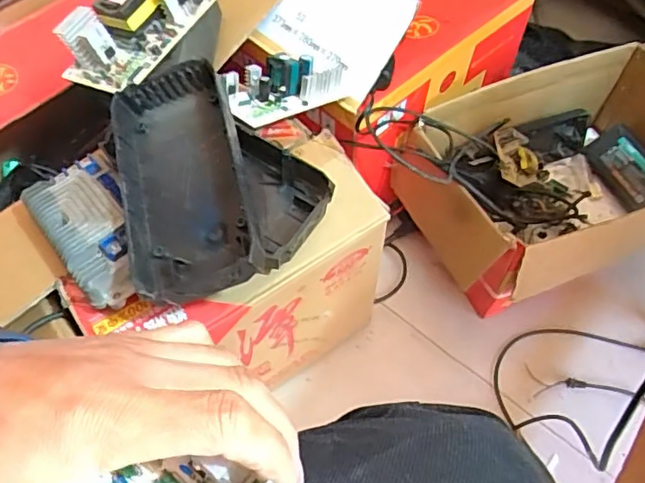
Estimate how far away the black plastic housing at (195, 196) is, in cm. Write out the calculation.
Endpoints: (155, 73), (205, 297)
Actual span ≈ 20.1 cm
Apparent span = √((205 - 155)² + (297 - 73)²) = 230 px
Focal length ≈ 560 px
Distance from the camera = focal length × actual span / apparent span = 560 × 20.1 / 230 = 48.9 cm
